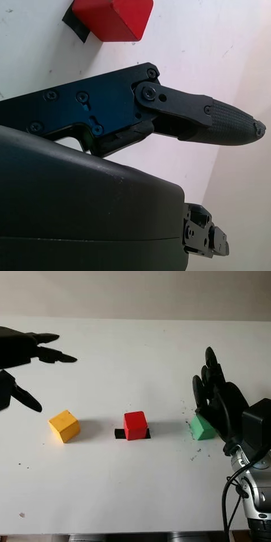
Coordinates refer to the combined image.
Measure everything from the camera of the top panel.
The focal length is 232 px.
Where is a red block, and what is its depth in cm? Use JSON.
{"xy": [114, 9], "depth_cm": 17.8}
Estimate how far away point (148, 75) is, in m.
0.095
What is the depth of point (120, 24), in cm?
19.3
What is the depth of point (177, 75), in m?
0.382
